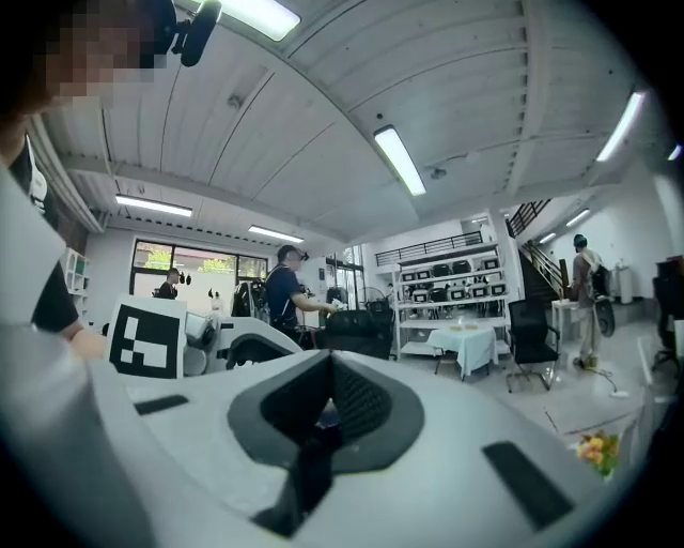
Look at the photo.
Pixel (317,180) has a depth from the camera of 209 cm.
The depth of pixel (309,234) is 382 cm.
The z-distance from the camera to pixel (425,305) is 258 cm.
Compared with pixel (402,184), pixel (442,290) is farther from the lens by 48 cm.
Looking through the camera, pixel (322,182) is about 214 cm away.
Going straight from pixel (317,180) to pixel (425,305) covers 268 cm.
